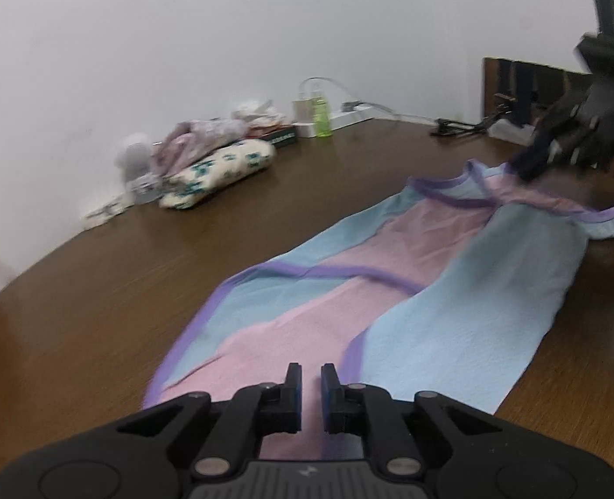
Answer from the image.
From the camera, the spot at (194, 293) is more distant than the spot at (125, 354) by 5cm.
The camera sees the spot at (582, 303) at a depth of 19cm.
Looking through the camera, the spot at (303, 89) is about 76cm away.
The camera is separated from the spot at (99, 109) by 50cm.
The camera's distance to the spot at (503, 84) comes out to 82cm.
